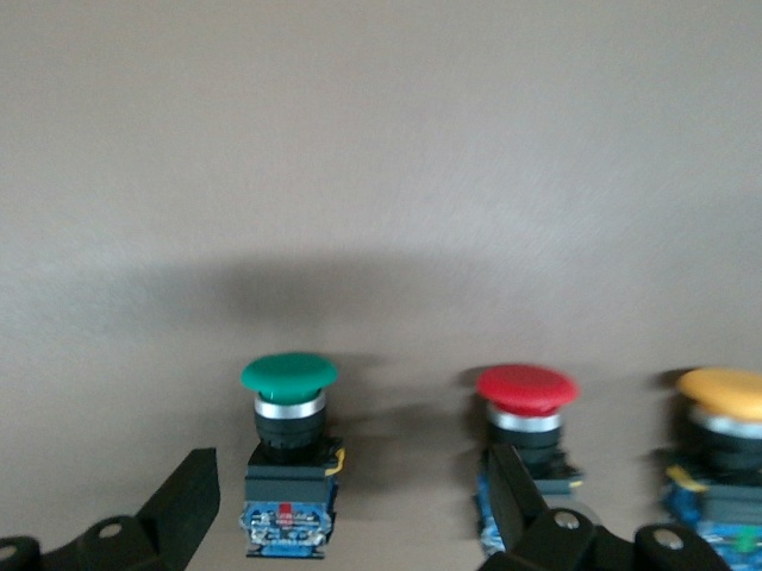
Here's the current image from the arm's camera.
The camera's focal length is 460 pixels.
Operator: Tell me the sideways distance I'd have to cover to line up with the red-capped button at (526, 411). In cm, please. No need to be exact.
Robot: 7 centimeters right
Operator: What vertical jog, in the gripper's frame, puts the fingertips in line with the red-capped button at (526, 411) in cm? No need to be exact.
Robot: 1 centimeter up
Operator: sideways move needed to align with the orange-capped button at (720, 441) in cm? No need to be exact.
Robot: 14 centimeters right
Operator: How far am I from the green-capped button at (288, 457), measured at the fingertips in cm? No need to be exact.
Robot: 4 centimeters
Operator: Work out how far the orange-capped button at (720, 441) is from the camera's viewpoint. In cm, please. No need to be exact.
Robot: 18 centimeters
